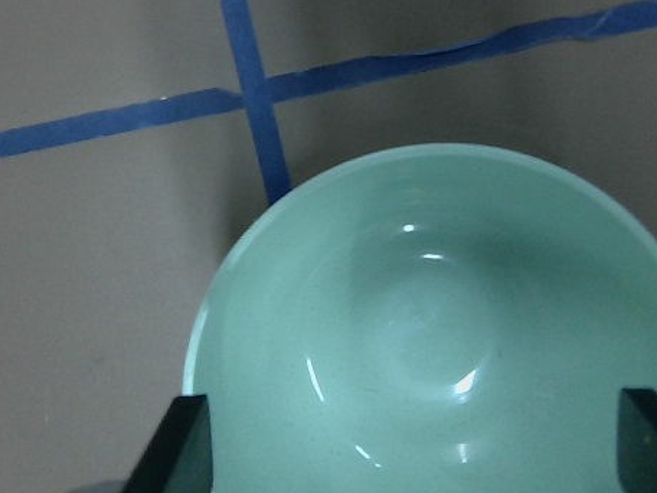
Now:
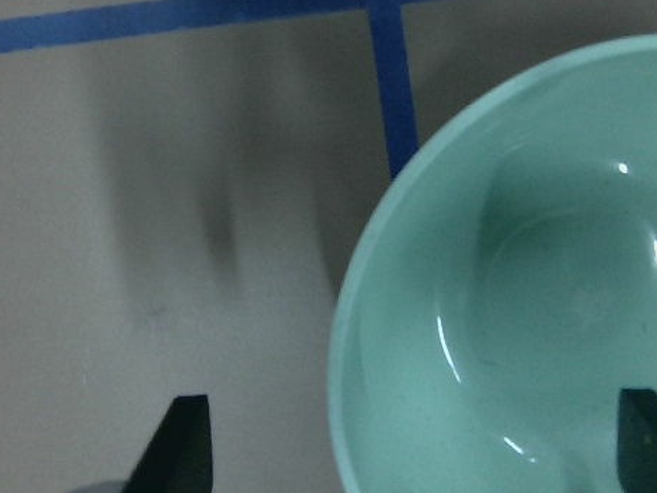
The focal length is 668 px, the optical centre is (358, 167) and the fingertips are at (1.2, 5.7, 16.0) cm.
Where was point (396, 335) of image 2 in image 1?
[279, 372]
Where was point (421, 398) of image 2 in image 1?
[306, 423]
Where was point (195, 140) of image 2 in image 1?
[117, 223]
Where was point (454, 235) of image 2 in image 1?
[327, 288]
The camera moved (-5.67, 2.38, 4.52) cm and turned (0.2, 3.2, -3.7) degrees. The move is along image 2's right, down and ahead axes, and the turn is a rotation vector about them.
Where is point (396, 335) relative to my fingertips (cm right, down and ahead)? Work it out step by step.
Same point in image 1: (279, 372)
Lens distortion: small
With the camera's turn undone = (279, 372) rotated by (-0.2, -3.2, 3.7) degrees = (227, 370)
Disparity in x = 227 - 396 = -169 px
Pixels from centre = 227 - 358 = -131 px
Depth = (focal length · move right - pixels from centre · move ahead) / disparity = (668 · (-5.67) - (-131) · 4.52) / (-169) = (-3787.56 - (-592.12)) / (-169) = -3195.44 / (-169) = 18.9 cm
Right of the camera = (x - centre x) · depth / focal length = (396 - 358) · 18.9 / 668 = 1.1 cm
Down from the camera = (y - centre y) · depth / focal length = (335 - 167) · 18.9 / 668 = 4.8 cm
From the fingertips = (right, down, depth) - fingertips = (1.1, 4.8, 18.9) - (1.2, 5.7, 16.0) = (-0.1, -0.9, 2.9) cm
Between the fingers? no
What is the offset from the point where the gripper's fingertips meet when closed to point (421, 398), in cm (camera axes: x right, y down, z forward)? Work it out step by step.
Same point in image 1: (306, 423)
Lens distortion: small
With the camera's turn undone = (306, 423) rotated by (-0.2, -3.2, 3.7) degrees = (252, 422)
Disparity in x = 252 - 421 = -169 px
Pixels from centre = 252 - 358 = -106 px
Depth = (focal length · move right - pixels from centre · move ahead) / disparity = (668 · (-5.67) - (-106) · 4.52) / (-169) = (-3787.56 - (-479.12)) / (-169) = -3308.44 / (-169) = 19.6 cm
Right of the camera = (x - centre x) · depth / focal length = (421 - 358) · 19.6 / 668 = 1.8 cm
Down from the camera = (y - centre y) · depth / focal length = (398 - 167) · 19.6 / 668 = 6.8 cm
From the fingertips = (right, down, depth) - fingertips = (1.8, 6.8, 19.6) - (1.2, 5.7, 16.0) = (0.6, 1.1, 3.6) cm
Between the fingers? no
